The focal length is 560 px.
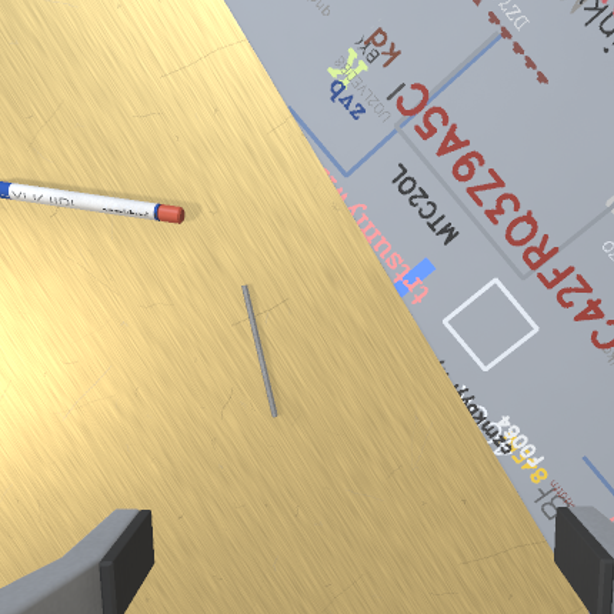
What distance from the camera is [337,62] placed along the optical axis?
26.1 cm

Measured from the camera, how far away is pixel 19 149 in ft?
0.949

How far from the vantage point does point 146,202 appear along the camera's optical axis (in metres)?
0.277

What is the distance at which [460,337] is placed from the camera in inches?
10.44

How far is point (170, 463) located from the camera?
0.968 feet

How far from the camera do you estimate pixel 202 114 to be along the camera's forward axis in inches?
10.75

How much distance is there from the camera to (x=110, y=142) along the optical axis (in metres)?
0.282

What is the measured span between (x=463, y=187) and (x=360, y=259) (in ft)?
0.188

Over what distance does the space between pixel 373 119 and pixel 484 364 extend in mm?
126

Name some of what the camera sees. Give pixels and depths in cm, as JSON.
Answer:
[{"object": "pen", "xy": [83, 202], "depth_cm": 27.8}]

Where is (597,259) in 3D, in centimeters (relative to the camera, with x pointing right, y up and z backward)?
(13.3, 2.2, -25.2)

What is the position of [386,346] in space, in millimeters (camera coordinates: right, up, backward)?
(39, -19, -271)

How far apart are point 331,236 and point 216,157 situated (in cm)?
6.7

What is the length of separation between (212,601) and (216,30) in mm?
289

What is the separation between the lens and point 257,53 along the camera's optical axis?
26.7 centimetres
